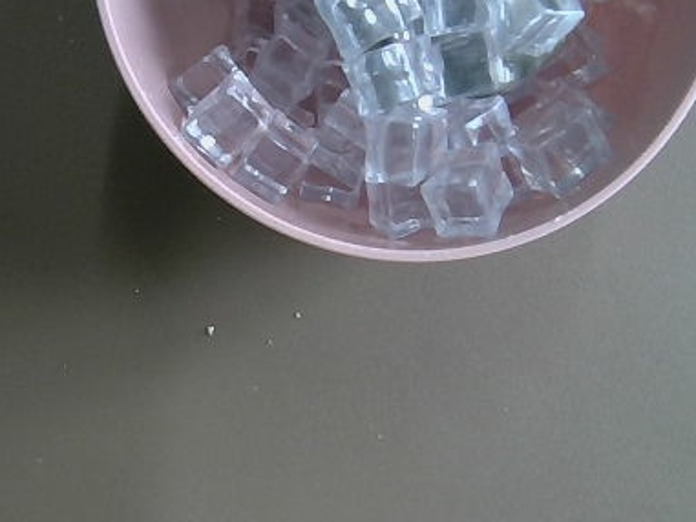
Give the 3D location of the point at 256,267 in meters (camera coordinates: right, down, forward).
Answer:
(-0.039, 0.003, 0.356)

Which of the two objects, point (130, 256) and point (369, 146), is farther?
point (130, 256)

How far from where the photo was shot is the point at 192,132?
0.282 meters

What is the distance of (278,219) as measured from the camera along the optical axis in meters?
0.265

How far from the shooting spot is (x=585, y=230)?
0.371 meters

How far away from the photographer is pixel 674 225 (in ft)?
1.230

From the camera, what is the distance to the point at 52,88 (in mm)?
352

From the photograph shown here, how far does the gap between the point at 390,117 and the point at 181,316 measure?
12.7 centimetres

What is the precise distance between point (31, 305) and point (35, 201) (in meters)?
0.044

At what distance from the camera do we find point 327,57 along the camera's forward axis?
307 mm

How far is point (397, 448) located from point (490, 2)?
0.181 meters

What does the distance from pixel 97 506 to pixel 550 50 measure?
24.9 centimetres

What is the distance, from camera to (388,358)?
360 millimetres

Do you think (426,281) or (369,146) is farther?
(426,281)

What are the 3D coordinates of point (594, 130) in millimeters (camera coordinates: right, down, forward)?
(80, -43, 291)

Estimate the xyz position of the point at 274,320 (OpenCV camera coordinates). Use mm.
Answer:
(-31, 25, 356)

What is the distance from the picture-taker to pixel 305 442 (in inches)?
13.94

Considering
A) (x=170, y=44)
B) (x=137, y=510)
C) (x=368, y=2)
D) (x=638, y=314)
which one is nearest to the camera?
(x=368, y=2)

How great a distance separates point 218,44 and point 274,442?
0.164 metres

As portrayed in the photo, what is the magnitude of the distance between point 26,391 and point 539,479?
0.221 metres

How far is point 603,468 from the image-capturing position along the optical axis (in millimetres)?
366

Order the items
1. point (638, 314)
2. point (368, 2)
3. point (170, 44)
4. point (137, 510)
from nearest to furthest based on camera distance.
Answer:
1. point (368, 2)
2. point (170, 44)
3. point (137, 510)
4. point (638, 314)

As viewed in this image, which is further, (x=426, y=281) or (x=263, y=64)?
(x=426, y=281)
